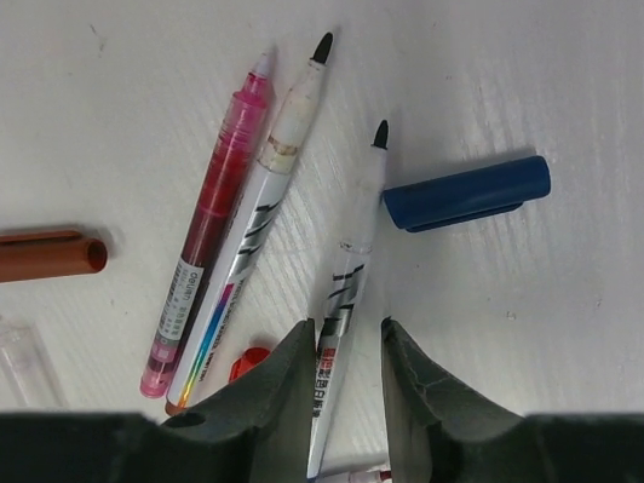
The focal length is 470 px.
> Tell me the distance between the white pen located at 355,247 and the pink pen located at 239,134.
4.3 cm.
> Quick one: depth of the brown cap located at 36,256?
14.4 cm.
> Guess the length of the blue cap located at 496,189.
4.1 cm.
